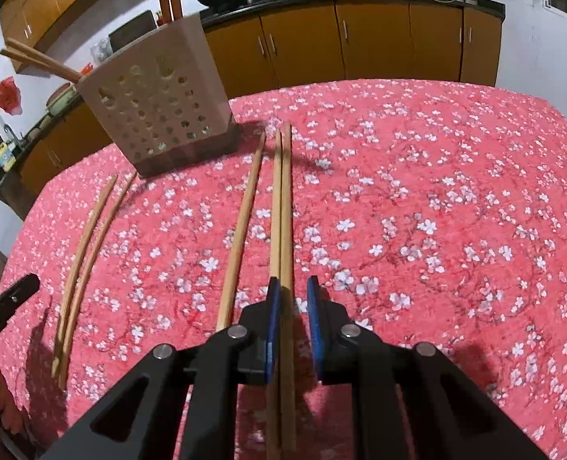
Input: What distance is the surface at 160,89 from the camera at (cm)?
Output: 17.1 centimetres
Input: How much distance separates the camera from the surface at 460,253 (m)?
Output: 0.124 metres
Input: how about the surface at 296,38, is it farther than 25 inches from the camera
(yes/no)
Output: yes
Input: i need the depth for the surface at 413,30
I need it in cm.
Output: 86.0 centimetres
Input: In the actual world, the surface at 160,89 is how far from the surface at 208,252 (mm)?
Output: 150 millimetres
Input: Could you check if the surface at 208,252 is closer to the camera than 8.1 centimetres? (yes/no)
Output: no
